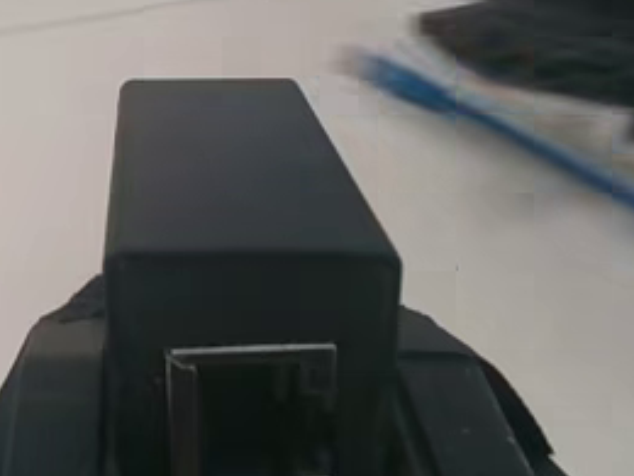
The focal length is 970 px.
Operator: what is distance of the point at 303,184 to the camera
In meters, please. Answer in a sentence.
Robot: The estimated depth of the point at 303,184 from the camera is 0.078 m.
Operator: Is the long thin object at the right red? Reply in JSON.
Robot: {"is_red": false, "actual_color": "blue"}
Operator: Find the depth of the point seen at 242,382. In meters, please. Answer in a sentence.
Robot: The distance from the camera to the point seen at 242,382 is 0.067 m.
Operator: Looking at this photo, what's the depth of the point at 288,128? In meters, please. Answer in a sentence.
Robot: From the viewpoint of this photo, the point at 288,128 is 0.091 m away.
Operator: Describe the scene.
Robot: A black, boxy piece of equipment, probably part of the gripper, fills the lower part of the view over a pale surface. At the upper right are a blurry, long thin blue object and a dark object cut off by the edge. The rest of the surface looks mostly bare.
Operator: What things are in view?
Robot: Black gripper or camera mount, blurry blue stick-like object, dark object, pale surface
